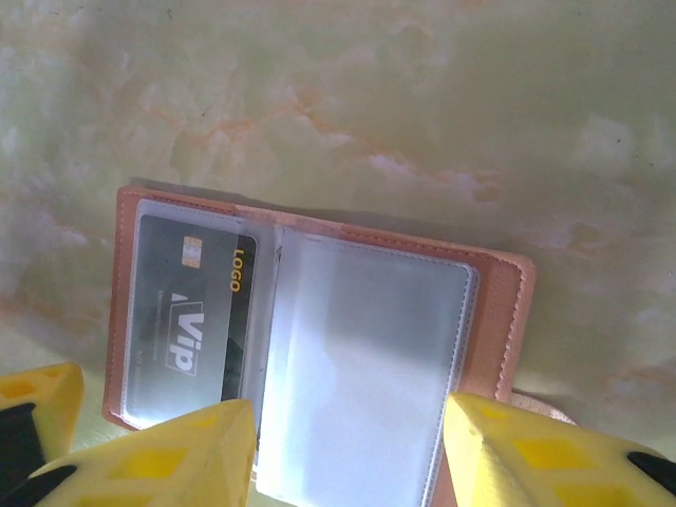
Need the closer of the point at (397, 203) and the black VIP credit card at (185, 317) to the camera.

the point at (397, 203)

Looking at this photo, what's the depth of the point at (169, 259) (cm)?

16.1 centimetres

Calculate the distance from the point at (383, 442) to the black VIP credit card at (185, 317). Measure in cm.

8.7 centimetres

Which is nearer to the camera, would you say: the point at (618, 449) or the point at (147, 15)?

the point at (618, 449)

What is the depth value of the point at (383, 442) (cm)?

13.7 centimetres

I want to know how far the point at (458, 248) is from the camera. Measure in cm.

12.6 centimetres

